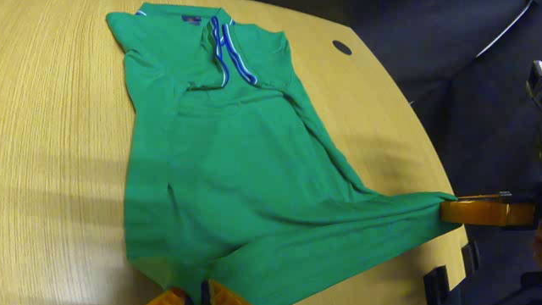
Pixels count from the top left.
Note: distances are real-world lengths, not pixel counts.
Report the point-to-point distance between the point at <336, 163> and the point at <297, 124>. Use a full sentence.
Measured point to point, the point at <336, 163> and the point at <297, 124> are 2.9in apart.

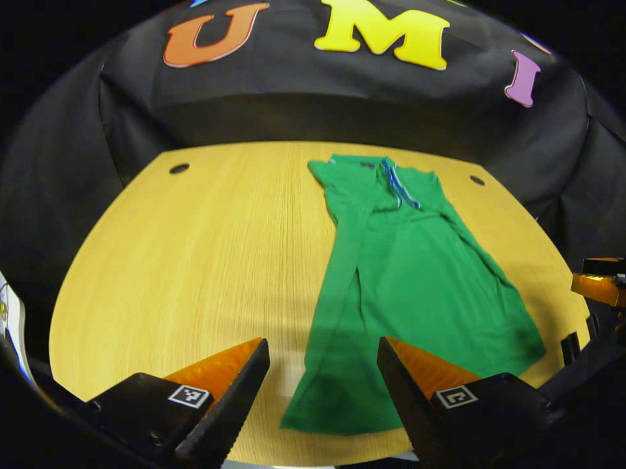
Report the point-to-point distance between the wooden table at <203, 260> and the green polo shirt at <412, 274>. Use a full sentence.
Measured point to point, the wooden table at <203, 260> and the green polo shirt at <412, 274> are 10.4in apart.

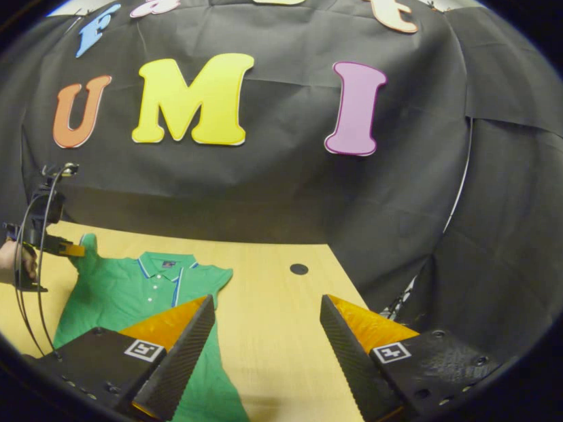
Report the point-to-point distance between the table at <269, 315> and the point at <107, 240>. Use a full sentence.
Measured point to point, the table at <269, 315> and the point at <107, 240> are 22.9in apart.

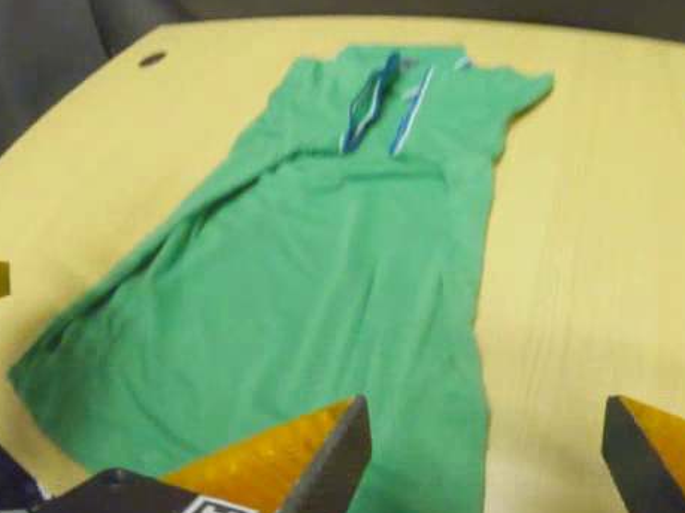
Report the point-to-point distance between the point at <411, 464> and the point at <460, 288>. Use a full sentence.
Measured point to point, the point at <411, 464> and the point at <460, 288> are 5.2in apart.

